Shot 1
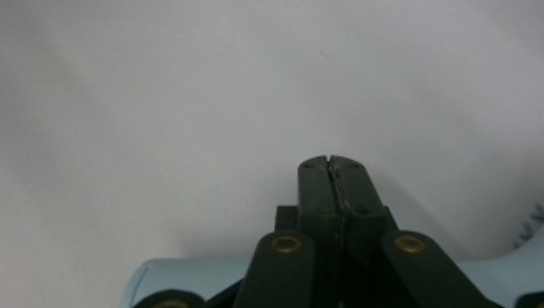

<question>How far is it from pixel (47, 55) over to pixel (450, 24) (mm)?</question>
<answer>159</answer>
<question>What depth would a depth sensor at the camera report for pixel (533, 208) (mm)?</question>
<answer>108</answer>
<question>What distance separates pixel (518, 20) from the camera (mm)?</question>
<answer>124</answer>
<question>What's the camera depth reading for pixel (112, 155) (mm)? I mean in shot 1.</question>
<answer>139</answer>
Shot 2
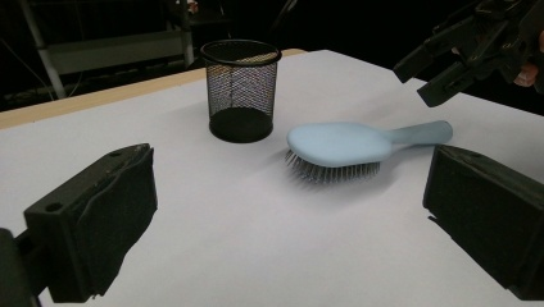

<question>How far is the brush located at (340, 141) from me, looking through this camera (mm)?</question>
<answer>288</answer>
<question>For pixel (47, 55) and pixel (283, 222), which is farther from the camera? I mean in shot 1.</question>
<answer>pixel (47, 55)</answer>
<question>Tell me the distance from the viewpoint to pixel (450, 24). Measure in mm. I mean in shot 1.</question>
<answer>129</answer>
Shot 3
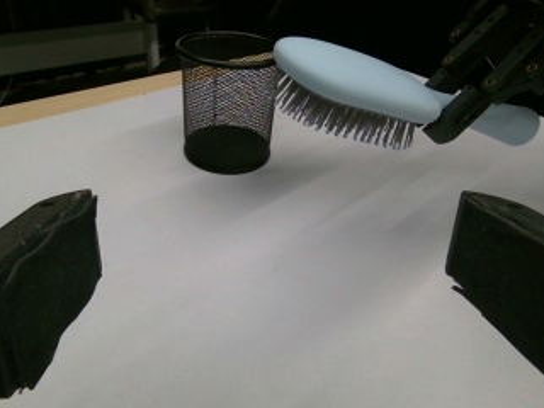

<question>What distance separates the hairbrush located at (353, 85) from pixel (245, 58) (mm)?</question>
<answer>140</answer>
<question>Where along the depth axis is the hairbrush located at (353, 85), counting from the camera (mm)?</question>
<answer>227</answer>
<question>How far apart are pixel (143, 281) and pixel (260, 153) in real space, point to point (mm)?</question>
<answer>159</answer>
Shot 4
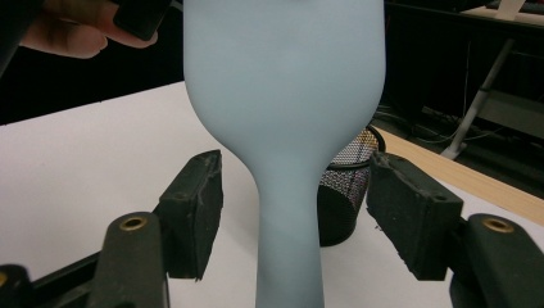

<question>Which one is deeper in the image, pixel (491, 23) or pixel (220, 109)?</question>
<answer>pixel (491, 23)</answer>
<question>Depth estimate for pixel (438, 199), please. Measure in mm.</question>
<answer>81</answer>
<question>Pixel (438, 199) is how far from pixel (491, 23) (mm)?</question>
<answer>991</answer>
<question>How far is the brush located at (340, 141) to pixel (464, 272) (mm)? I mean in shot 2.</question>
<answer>152</answer>
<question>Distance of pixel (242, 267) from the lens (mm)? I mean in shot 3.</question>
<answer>248</answer>
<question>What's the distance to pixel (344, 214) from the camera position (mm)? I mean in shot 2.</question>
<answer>259</answer>
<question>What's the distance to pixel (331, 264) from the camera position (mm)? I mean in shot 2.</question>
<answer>217</answer>
